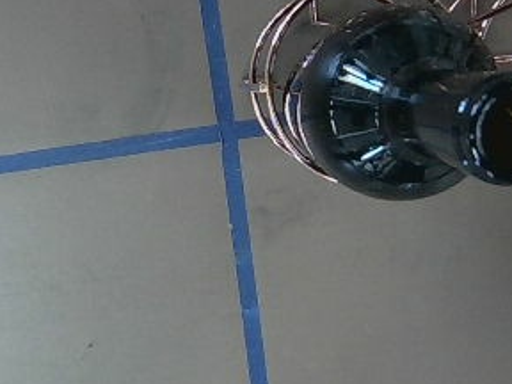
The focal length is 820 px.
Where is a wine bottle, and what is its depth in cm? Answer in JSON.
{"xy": [404, 109], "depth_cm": 25.8}
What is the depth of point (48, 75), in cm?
44.2
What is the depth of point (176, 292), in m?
0.462
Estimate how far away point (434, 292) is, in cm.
46.7
